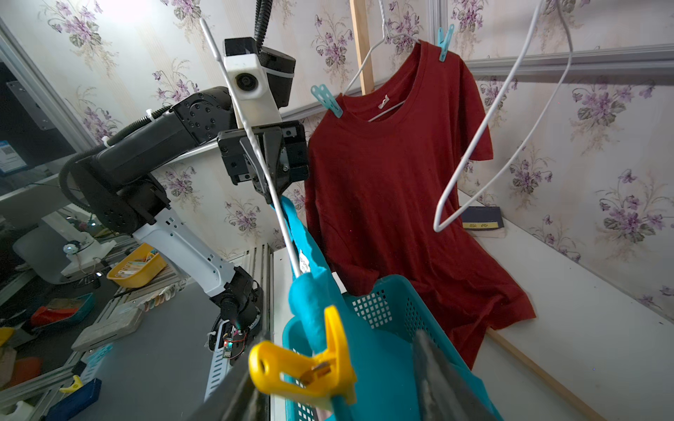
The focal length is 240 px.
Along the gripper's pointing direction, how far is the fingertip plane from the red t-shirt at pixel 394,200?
~36.3 cm.
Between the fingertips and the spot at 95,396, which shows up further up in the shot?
The fingertips.
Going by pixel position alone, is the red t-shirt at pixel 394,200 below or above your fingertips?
Above.
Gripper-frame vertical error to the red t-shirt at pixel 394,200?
10.7 cm down.
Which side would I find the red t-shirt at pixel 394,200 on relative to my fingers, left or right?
Right.
